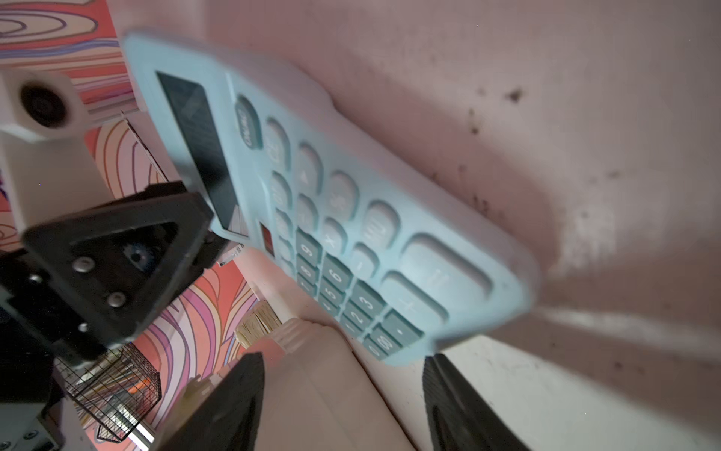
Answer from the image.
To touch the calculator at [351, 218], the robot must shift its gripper 0.0 centimeters to the right, 5.5 centimeters up and 0.8 centimeters forward.
